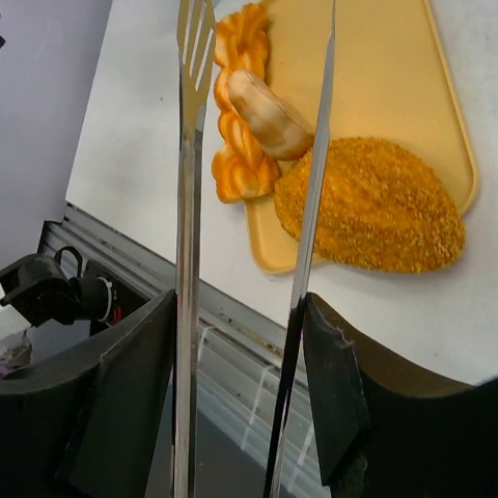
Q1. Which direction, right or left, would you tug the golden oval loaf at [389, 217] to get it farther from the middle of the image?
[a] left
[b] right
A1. b

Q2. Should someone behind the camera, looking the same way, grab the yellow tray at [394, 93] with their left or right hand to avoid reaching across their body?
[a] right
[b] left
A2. a

